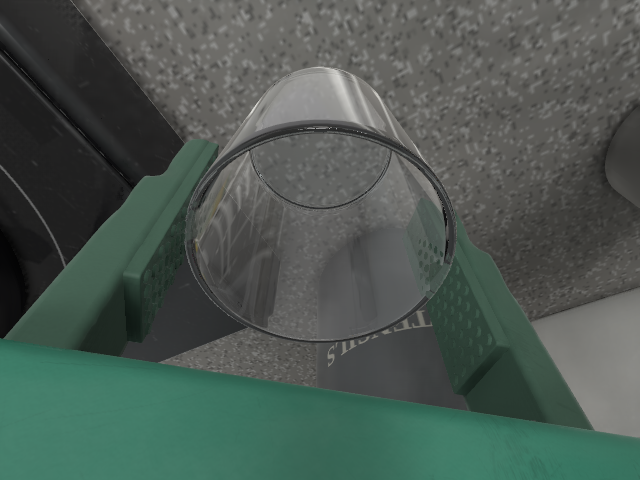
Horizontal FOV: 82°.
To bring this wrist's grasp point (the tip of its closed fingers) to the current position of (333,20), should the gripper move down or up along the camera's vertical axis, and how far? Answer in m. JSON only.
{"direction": "up", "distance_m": 0.083}

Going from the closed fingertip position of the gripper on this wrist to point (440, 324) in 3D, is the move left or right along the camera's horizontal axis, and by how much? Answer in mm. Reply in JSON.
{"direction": "right", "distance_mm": 36}

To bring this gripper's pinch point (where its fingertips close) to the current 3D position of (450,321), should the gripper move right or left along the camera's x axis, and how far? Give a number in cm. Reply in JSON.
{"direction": "right", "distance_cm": 3.8}

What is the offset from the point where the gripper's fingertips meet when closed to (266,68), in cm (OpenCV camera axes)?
(-2.7, -6.7, 4.0)

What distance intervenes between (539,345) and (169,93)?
196 millimetres

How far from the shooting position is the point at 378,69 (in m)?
0.185

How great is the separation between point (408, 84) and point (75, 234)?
175 millimetres

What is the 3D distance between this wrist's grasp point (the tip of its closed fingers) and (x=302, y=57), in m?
0.080

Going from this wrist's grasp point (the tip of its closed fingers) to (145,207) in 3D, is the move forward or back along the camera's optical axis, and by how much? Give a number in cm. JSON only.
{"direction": "back", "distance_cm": 5.6}

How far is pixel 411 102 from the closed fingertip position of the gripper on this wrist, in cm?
8.7

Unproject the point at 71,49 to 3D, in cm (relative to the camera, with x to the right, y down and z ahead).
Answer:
(-9.8, -7.5, 14.5)

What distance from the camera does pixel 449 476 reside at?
4.4 centimetres

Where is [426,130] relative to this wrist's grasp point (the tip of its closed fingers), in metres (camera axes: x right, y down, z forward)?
(0.059, -0.041, 0.059)

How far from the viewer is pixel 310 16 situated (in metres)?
0.172

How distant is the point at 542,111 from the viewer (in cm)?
19.7

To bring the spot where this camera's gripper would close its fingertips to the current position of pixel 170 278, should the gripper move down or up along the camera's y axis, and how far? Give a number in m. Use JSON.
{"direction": "down", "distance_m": 0.030}

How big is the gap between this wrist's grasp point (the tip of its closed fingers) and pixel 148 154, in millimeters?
80

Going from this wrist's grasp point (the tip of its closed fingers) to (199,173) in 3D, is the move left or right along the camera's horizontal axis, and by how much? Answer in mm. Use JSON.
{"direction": "left", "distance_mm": 36}

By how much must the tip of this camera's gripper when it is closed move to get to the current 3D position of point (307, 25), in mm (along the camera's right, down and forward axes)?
(-6, -82, 29)

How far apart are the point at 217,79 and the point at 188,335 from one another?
0.139m
